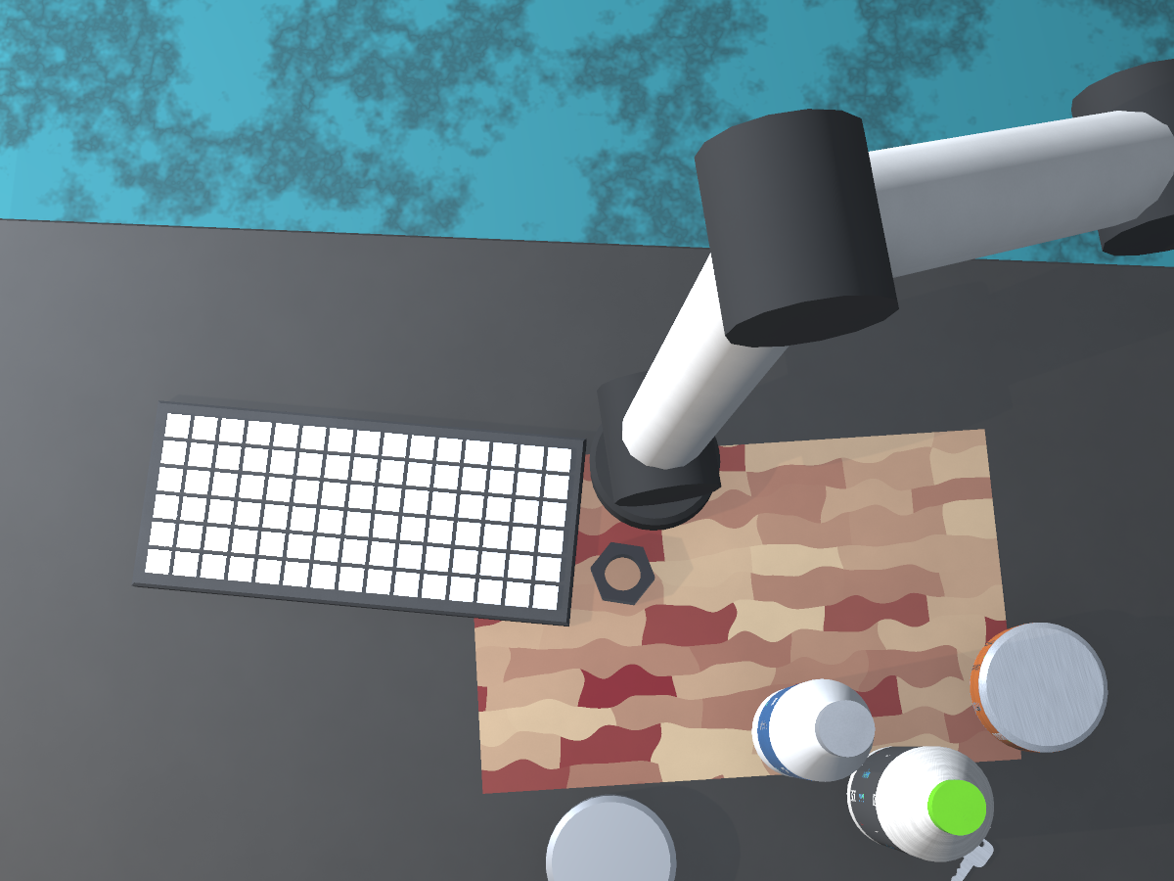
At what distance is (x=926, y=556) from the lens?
1103 mm

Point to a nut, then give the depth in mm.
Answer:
[628, 553], 1085 mm

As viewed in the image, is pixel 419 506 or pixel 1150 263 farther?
pixel 1150 263

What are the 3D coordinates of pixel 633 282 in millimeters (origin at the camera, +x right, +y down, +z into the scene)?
(33, -113, 1143)

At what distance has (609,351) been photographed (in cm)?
113.4

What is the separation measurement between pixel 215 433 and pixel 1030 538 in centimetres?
56.9

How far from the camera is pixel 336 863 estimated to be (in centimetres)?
107.0

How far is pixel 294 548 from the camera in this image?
1092 millimetres

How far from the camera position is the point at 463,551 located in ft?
3.577

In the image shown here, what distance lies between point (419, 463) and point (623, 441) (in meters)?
0.182

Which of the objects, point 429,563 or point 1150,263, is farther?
point 1150,263

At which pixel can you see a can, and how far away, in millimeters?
(1038,687), 1051 millimeters

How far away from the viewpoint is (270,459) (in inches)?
43.58

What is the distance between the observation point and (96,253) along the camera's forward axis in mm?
1152

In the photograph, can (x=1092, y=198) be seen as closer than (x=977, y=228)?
No

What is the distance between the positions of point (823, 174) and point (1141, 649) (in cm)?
62.4

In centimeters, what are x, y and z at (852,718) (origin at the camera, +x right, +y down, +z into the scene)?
(14.2, 14.9, 85.6)

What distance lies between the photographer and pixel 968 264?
1.143 m

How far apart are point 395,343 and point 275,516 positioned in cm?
15.0
